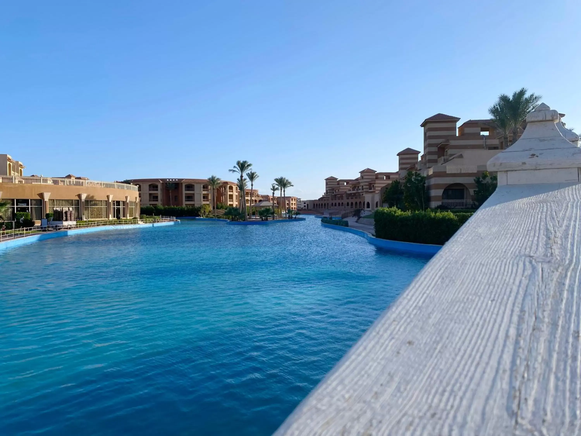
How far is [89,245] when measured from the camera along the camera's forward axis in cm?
2448

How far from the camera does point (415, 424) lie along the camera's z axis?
3.04 ft

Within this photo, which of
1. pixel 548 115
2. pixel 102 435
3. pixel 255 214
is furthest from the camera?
pixel 255 214

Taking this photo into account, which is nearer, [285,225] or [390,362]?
[390,362]

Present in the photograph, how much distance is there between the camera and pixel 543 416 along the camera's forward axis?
90 cm

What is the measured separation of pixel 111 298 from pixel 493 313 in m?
11.2

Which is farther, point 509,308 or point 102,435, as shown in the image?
point 102,435

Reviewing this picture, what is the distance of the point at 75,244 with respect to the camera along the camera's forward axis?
24875mm

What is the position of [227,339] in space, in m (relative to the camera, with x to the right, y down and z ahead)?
(-1.22, 2.35, 7.61)

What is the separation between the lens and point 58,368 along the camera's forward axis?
6438 mm

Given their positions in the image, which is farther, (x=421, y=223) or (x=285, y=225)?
(x=285, y=225)

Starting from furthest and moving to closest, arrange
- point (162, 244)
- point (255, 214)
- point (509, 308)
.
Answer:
point (255, 214) → point (162, 244) → point (509, 308)

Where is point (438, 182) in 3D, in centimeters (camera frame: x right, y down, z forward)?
(1282, -307, 3403)

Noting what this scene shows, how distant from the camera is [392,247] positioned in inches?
884

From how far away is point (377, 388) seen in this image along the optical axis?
1038 millimetres

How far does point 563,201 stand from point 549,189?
11.3 inches

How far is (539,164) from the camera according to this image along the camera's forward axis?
7.73ft

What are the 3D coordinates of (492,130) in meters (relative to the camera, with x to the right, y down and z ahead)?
(21.65, -9.35, 42.09)

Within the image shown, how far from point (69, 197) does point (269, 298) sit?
4040cm

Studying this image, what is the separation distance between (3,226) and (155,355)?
2791 cm

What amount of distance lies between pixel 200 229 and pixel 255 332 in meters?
33.9

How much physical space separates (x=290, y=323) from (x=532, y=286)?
7.63m

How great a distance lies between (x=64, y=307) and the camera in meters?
9.84
